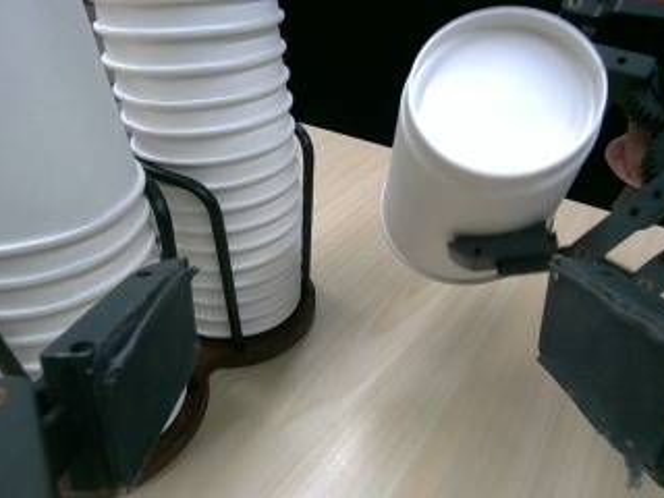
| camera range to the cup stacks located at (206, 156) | 213 millimeters |
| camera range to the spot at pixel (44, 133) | 141 millimeters |
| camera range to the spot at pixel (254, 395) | 268 millimeters |
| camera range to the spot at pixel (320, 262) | 375 millimeters |
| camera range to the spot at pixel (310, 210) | 286 millimeters |
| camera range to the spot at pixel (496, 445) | 245 millimeters |
